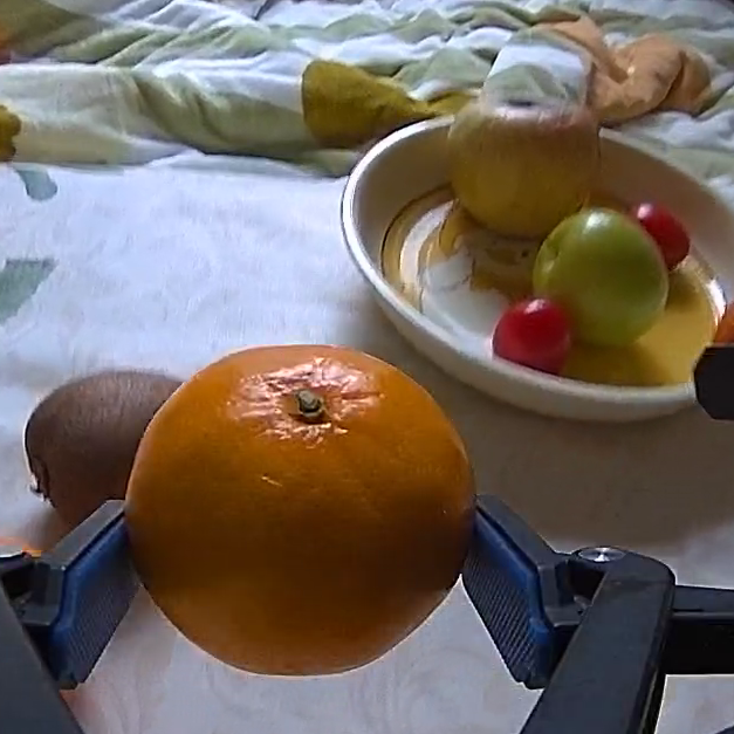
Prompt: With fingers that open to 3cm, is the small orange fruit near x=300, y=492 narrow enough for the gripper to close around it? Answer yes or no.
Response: No.

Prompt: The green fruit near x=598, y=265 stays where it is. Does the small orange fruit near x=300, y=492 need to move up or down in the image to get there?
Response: Up.

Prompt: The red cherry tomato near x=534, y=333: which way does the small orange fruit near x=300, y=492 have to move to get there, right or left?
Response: Right.

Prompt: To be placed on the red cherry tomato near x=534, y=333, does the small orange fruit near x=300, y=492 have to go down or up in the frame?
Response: Up.

